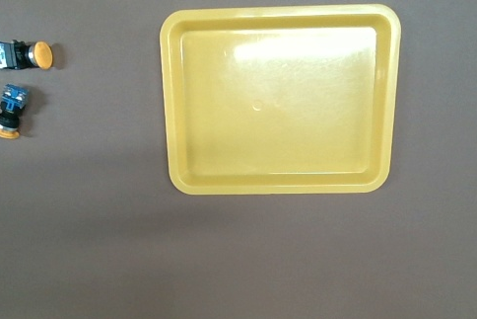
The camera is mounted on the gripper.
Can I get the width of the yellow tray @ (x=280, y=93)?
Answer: ~33.1 centimetres.
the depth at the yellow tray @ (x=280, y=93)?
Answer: ~57.2 centimetres.
